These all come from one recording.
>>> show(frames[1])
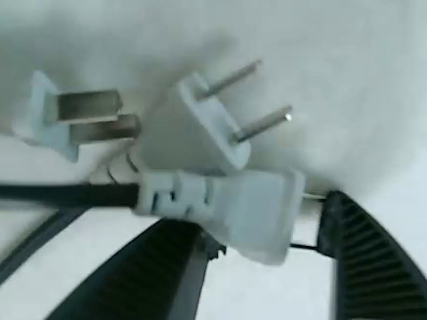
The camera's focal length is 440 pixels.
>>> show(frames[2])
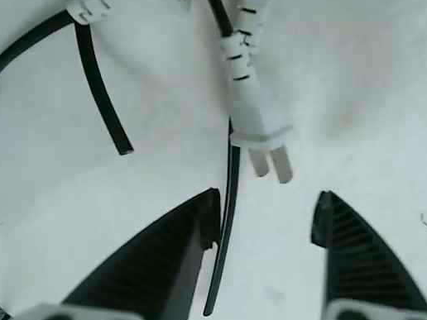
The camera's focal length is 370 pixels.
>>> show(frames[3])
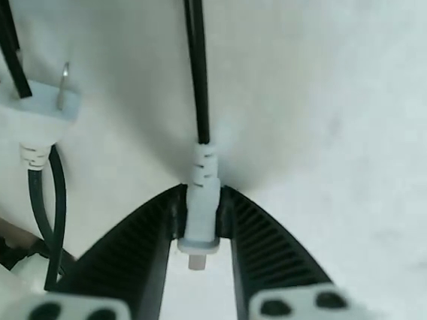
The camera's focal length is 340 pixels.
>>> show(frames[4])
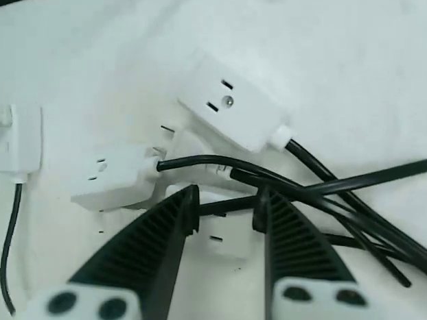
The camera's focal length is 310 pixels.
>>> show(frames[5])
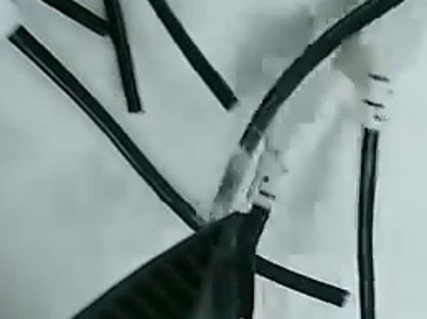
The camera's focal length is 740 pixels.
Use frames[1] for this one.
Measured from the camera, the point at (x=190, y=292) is 10.7 centimeters away.
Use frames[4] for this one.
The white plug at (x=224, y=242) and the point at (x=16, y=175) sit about 16.1 centimeters from each other.
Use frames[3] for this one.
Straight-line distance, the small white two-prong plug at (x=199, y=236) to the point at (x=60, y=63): 7.2 centimeters.
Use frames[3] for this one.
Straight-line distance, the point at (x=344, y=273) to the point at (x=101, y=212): 10.3 centimeters.
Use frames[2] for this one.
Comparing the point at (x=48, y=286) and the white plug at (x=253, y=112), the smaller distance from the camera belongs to the white plug at (x=253, y=112).
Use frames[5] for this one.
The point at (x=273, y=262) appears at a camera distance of 23.5 centimeters.
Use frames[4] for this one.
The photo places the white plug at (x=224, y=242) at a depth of 14.1 centimeters.
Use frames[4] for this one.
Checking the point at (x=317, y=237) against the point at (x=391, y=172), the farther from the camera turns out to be the point at (x=391, y=172).
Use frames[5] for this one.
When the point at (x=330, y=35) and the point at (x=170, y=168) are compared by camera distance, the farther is the point at (x=170, y=168).
